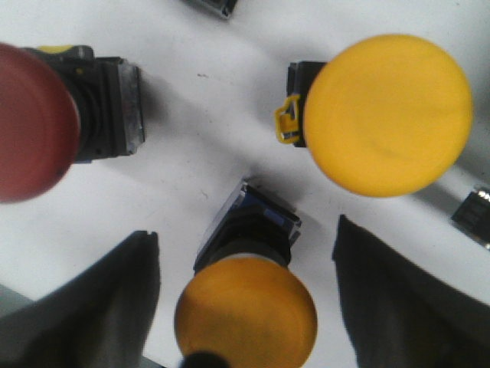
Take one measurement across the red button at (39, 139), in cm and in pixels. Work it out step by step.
Actual size ≈ 3.2 cm
Edges: (39, 60), (39, 194)
Apparent size = 194 − 60 = 134 px
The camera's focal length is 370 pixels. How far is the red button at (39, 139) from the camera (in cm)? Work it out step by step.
Distance = focal length × actual size ÷ apparent size = 370 × 3.2 ÷ 134 = 8.8 cm
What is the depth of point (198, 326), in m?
0.10
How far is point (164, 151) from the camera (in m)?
0.17
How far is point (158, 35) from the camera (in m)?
0.16
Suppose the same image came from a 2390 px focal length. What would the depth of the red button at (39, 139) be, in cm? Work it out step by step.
Distance = focal length × actual size ÷ apparent size = 2390 × 3.2 ÷ 134 = 57.1 cm
